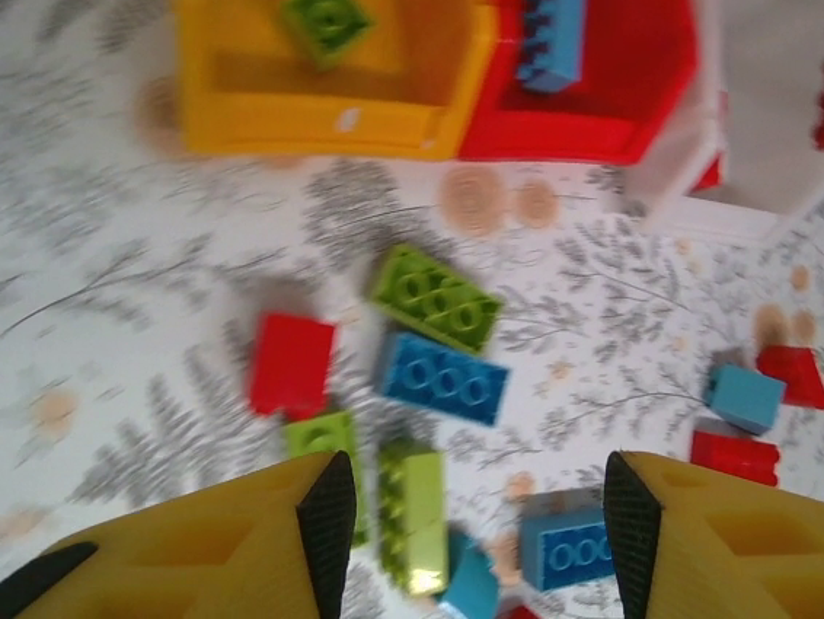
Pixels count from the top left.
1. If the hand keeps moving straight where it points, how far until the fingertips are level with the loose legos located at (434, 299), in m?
Roughly 0.177 m ahead of the tips.
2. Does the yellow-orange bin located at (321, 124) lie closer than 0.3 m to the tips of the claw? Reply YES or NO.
YES
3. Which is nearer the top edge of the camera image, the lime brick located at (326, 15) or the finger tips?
The lime brick located at (326, 15) is closer to the top edge than the finger tips.
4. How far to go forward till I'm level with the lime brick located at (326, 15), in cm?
About 21.7 cm, forward only.
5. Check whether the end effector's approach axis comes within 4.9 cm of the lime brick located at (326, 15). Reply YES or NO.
NO
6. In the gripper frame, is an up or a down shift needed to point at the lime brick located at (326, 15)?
It's up in the gripper's frame.
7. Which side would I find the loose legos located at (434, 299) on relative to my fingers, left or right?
That's left.
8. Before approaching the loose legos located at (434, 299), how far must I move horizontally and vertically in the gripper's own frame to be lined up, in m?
Shift 0.020 m left and 0.064 m down.
